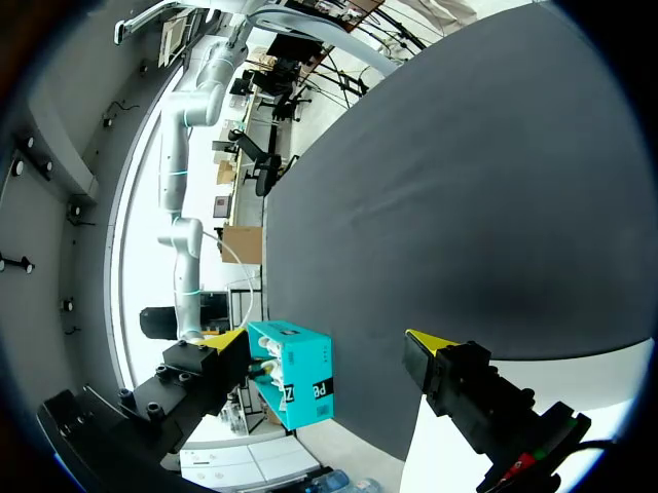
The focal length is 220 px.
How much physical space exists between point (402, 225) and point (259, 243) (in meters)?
2.420

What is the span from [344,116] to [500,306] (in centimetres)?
65.4

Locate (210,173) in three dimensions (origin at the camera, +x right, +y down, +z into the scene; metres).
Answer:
(-1.984, -1.342, 3.141)

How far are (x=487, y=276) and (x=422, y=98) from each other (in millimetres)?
388

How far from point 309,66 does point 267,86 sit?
1.982 meters

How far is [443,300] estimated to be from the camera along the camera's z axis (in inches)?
12.74

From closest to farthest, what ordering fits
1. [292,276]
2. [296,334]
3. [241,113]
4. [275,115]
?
1. [296,334]
2. [292,276]
3. [275,115]
4. [241,113]

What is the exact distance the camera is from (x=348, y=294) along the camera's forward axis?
0.542 metres

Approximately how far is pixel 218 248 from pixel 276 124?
272.0cm

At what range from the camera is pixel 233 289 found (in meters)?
3.015

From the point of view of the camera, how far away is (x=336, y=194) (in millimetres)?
612

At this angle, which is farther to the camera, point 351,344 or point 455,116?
point 351,344

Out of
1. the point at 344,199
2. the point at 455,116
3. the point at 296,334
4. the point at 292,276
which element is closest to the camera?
the point at 455,116

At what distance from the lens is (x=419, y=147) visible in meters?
0.371

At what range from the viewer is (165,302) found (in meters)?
2.505

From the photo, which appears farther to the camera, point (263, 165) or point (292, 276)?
point (263, 165)

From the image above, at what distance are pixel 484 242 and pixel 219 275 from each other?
3.368 m

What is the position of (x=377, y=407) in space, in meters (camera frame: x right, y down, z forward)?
(0.121, 0.370, 0.410)

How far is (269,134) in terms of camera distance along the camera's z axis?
3.843m

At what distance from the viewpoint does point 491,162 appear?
9.85 inches

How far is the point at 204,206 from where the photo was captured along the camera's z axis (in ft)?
9.949

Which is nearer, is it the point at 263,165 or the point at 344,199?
the point at 344,199

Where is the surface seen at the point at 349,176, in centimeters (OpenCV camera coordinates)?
(6.0, -20.6, 56.3)
